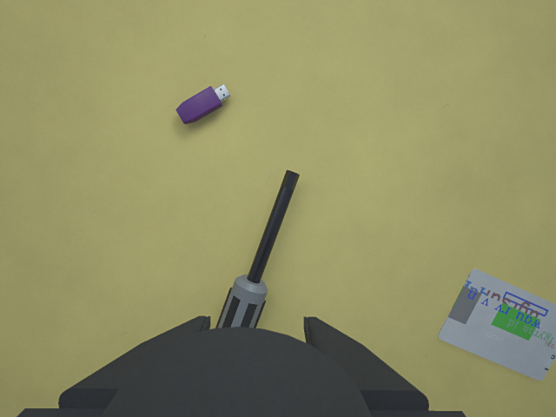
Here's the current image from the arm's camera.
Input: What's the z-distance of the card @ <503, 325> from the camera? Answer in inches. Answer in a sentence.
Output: Relative to the camera, the card @ <503, 325> sits at a depth of 8.1 inches.
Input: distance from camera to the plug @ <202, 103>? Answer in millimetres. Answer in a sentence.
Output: The estimated depth of the plug @ <202, 103> from the camera is 174 millimetres.
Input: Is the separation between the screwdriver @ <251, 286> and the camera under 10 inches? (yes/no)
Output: yes
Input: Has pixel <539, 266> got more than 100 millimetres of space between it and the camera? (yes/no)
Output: yes
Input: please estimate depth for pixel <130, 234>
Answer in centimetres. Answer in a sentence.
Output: Seen from the camera, pixel <130, 234> lies at a depth of 18.8 centimetres.
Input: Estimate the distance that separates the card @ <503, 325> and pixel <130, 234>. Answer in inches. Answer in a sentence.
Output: The Euclidean distance from the card @ <503, 325> to pixel <130, 234> measures 10.1 inches.
